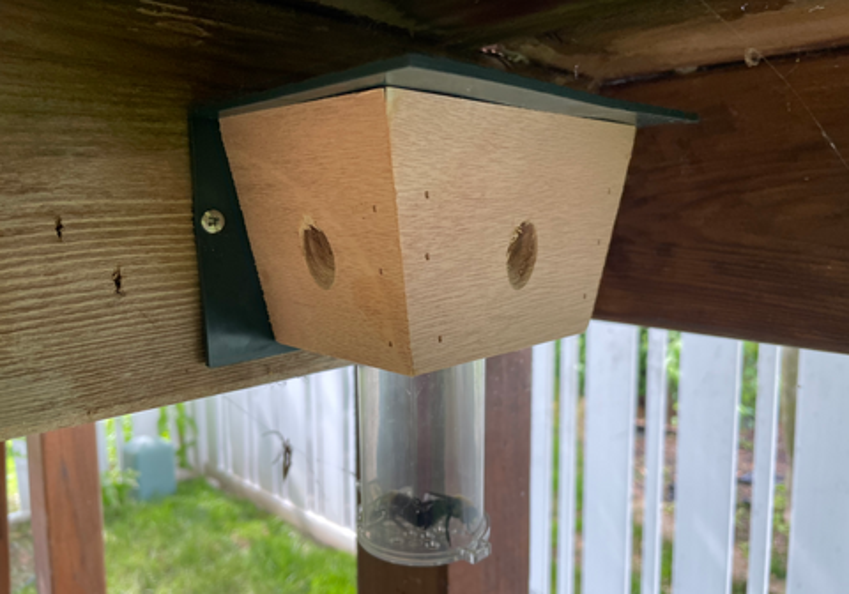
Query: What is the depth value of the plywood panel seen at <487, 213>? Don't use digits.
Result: twenty-eight centimetres
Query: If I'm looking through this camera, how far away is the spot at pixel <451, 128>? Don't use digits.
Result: twenty-six centimetres
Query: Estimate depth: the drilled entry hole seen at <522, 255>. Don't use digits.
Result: thirty-one centimetres
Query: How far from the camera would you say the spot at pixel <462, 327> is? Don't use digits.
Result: twenty-eight centimetres
